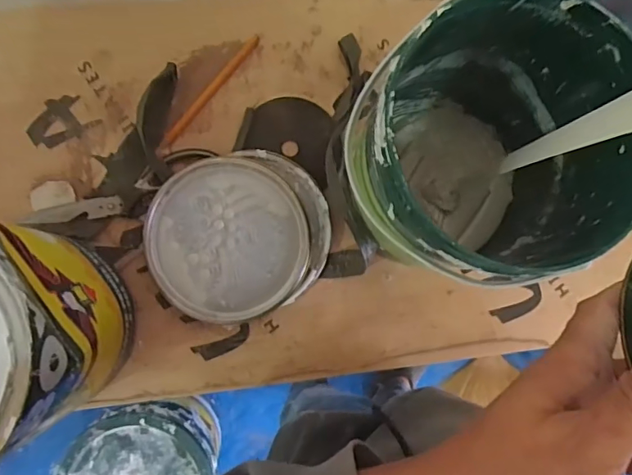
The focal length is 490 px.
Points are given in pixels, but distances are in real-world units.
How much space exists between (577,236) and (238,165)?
28.8 centimetres

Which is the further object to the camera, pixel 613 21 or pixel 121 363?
pixel 121 363

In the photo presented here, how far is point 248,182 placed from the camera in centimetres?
45.7

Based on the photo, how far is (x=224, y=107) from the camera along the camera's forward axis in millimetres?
485

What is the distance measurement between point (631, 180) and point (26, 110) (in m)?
0.514

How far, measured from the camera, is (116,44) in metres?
0.481

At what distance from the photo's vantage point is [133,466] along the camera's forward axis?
38.60 inches

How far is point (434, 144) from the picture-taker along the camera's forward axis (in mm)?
458

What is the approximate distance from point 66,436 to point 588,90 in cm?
145.7

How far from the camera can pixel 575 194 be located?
0.363 metres

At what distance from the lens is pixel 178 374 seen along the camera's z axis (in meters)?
0.469

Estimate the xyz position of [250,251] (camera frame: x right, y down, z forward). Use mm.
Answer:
(-61, 13, 457)

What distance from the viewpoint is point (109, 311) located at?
0.399 meters

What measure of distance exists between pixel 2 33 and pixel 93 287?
0.920 feet

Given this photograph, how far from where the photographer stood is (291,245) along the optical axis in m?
0.459

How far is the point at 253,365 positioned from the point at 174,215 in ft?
0.534

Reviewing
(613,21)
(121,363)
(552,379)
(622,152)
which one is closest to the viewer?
(552,379)

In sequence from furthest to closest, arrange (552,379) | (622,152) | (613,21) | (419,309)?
(419,309)
(622,152)
(613,21)
(552,379)

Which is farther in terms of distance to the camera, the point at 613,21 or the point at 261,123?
the point at 261,123

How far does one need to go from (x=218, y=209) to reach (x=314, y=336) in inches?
6.13

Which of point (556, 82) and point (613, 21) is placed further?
point (556, 82)

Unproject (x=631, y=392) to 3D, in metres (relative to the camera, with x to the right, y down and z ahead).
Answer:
(0.119, 0.059, 0.184)

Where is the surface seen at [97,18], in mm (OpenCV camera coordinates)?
(-215, -215, 477)
